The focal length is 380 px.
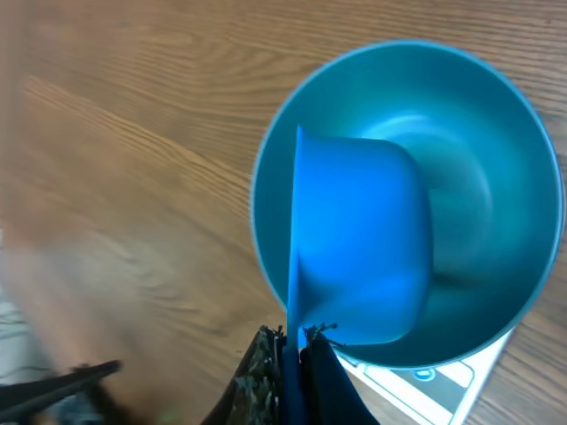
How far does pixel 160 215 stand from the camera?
47.2 cm

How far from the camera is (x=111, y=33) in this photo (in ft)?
1.80

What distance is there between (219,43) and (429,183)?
29.1 centimetres

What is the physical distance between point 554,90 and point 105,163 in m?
0.53

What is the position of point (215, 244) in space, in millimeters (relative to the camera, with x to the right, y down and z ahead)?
(-72, 35, 413)

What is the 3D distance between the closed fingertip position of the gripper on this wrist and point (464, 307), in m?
0.15

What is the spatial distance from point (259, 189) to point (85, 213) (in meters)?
0.43

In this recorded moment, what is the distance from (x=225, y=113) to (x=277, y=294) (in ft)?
0.79

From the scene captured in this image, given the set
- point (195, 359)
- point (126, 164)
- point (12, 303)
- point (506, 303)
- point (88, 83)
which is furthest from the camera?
point (12, 303)

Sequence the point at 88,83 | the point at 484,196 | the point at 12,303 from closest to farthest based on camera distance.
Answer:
the point at 484,196 < the point at 88,83 < the point at 12,303

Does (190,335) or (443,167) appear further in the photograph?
(190,335)

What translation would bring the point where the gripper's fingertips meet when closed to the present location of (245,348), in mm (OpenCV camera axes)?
(-42, 103, 292)

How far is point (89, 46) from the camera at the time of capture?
58.6cm

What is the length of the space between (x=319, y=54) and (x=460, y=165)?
0.17 metres

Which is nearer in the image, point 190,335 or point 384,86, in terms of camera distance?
point 384,86

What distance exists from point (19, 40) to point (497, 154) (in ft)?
2.65

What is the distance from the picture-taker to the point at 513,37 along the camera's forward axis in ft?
0.81

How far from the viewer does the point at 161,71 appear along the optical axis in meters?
0.48

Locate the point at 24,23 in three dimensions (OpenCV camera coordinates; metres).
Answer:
(-0.455, -0.334, 0.688)

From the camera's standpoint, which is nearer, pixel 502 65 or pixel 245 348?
pixel 502 65

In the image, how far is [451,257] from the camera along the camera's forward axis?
0.23m

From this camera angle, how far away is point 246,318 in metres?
0.39

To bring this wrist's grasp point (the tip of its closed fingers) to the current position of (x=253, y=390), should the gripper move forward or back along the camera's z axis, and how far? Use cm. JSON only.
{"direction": "back", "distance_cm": 3.2}

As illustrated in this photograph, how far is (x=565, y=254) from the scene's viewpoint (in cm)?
22.8

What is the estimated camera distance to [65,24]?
0.63m

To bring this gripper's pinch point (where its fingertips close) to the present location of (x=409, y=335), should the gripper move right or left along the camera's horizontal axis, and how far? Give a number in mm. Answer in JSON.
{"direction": "right", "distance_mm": 66}

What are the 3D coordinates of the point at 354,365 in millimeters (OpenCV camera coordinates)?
(56, 120, 298)
